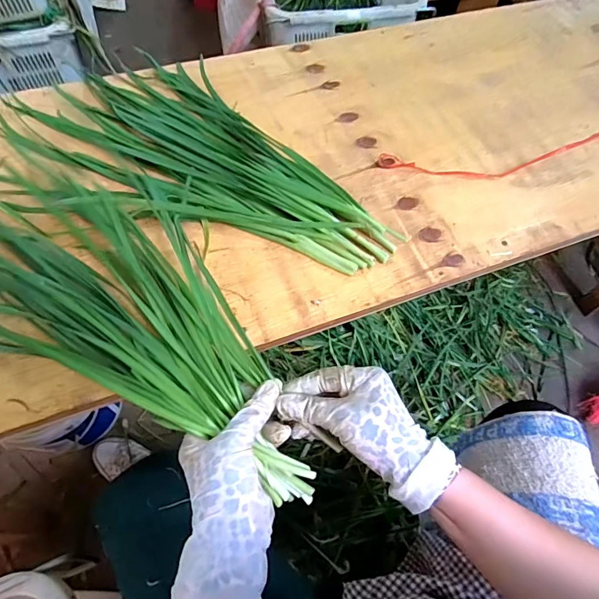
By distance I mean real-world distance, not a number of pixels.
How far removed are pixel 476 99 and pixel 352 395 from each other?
0.503m

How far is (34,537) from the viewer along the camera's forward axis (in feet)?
2.835

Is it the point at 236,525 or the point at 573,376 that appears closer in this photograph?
the point at 236,525

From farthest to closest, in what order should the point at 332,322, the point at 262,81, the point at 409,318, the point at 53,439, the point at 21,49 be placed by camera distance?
the point at 21,49 > the point at 409,318 > the point at 53,439 > the point at 262,81 > the point at 332,322

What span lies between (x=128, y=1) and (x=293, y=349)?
203.1 cm

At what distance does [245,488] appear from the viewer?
0.966 feet

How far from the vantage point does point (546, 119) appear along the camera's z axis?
582mm

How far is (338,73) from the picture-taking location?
63.2 centimetres

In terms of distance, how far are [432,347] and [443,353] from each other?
0.100ft

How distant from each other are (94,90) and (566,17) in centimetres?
77.5

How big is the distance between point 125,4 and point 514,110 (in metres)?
2.091

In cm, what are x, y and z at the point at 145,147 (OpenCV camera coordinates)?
(-18.0, -17.7, 51.8)

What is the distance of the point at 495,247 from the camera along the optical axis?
47.1cm

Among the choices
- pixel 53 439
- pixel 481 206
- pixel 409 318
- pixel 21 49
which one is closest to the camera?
pixel 481 206

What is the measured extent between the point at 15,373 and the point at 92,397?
0.246 ft

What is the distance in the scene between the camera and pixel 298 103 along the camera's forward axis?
1.957 feet

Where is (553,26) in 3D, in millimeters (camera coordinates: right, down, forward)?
(428, -456, 718)

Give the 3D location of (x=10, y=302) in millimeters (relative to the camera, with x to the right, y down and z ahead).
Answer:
(-270, 4, 411)

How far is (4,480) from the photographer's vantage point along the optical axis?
0.908 m

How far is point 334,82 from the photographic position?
621 millimetres

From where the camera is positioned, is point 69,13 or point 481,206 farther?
point 69,13

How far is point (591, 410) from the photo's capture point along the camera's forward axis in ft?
3.265

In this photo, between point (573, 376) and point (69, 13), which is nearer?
point (573, 376)
